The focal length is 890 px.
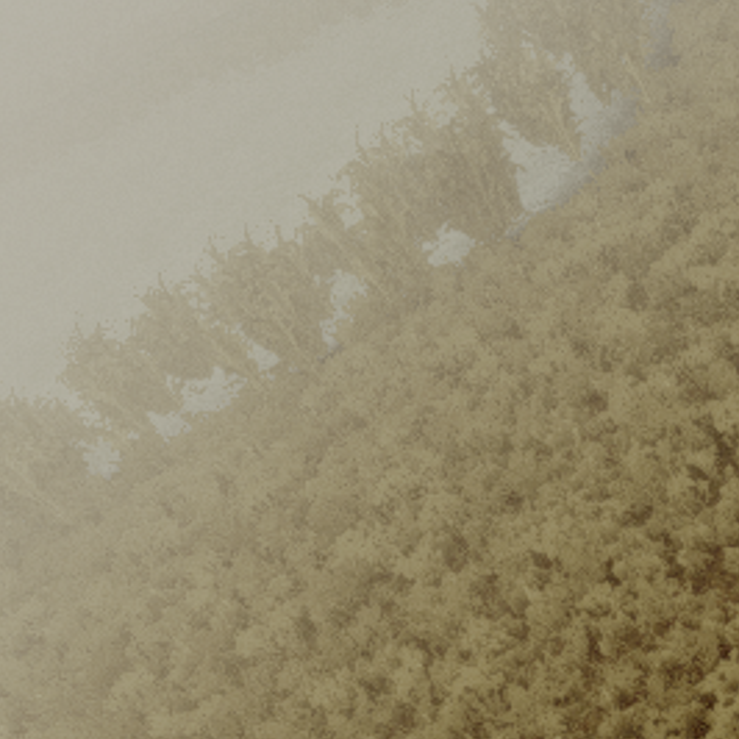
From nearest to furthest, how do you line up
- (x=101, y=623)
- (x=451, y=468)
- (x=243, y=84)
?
1. (x=451, y=468)
2. (x=101, y=623)
3. (x=243, y=84)

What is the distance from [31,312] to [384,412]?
66.4 ft

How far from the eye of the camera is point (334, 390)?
13.8 m

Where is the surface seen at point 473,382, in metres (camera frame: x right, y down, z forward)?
(1.52, 0.22, 12.61)

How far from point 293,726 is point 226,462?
6.05 meters

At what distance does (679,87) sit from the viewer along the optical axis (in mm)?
15857

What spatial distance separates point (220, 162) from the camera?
32012 mm

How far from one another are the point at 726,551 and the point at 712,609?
1.94 ft

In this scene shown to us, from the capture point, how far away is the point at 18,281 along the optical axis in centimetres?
3484

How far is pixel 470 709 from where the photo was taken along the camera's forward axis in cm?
874

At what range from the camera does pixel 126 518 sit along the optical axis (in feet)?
49.6

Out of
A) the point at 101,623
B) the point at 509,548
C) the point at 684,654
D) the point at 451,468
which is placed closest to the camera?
the point at 684,654

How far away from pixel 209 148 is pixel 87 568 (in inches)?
869

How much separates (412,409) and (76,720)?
6190mm

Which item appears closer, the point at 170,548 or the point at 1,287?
the point at 170,548

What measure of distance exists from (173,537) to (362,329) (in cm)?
450

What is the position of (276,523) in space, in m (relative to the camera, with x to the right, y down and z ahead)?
(-1.23, 2.22, 12.74)

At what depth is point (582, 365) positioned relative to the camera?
36.5 ft

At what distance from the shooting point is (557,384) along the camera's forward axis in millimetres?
11225

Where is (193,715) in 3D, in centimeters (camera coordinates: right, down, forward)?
(-198, 400, 1031)

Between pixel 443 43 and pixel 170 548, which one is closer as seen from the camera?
pixel 170 548
